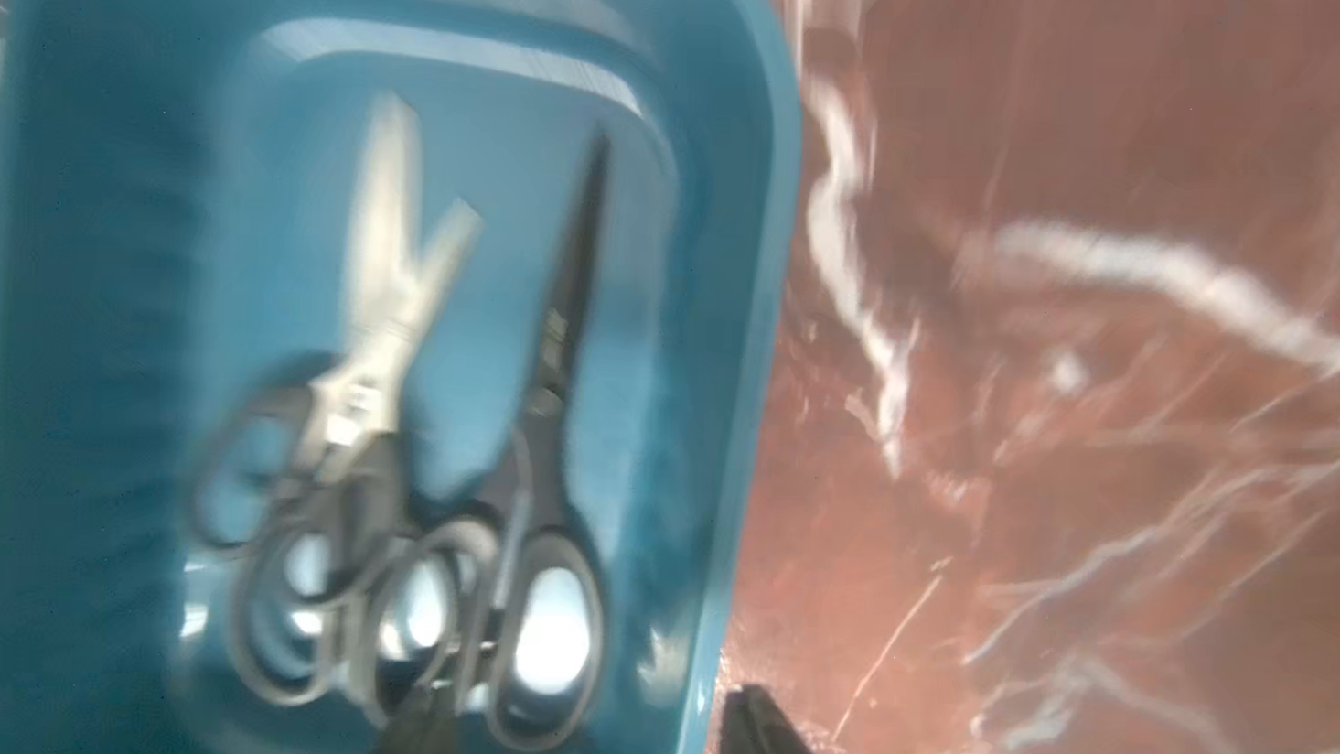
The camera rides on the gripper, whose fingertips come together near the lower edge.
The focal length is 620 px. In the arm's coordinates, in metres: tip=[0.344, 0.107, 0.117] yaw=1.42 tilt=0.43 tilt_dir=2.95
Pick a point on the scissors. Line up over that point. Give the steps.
Scissors: pixel (529, 645)
Spot straight below the gripper: (582, 531)
Error right in the picture ≈ -0.016 m
Error up in the picture ≈ -0.035 m
Picture right, in the arm's axes = (cos(yaw), sin(yaw)) = (cos(1.42), sin(1.42)) = (0.150, 0.989)
Picture up, in the arm's axes = (-sin(yaw), cos(yaw)) = (-0.989, 0.150)
Move = error right × picture right + error up × picture up = -0.016 × (0.150, 0.989) + (-0.035) × (-0.989, 0.150) = (0.032, -0.021) m
Target = tip + move = (0.344, 0.107) + (0.032, -0.021) = (0.376, 0.086) m
Length of the move = √(0.032² + (-0.021)²) = 0.038 m
Lined up already (within 0.02 m)? 0.038 ≥ 0.02, so no
